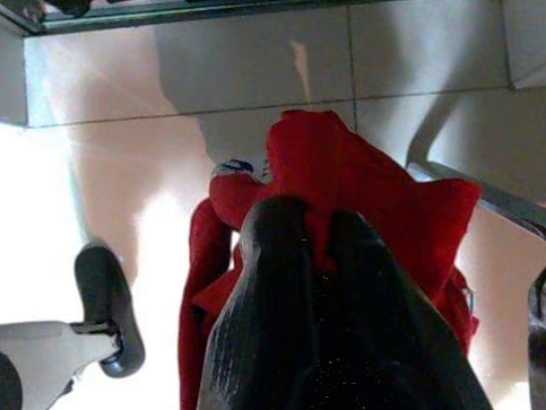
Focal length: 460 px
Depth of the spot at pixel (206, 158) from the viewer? The spot at pixel (206, 158) sits about 64 centimeters away.
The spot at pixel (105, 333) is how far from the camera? 60 centimeters.
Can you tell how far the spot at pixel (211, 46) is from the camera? About 63 centimeters.
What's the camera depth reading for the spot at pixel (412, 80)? Looks like 62 centimeters.
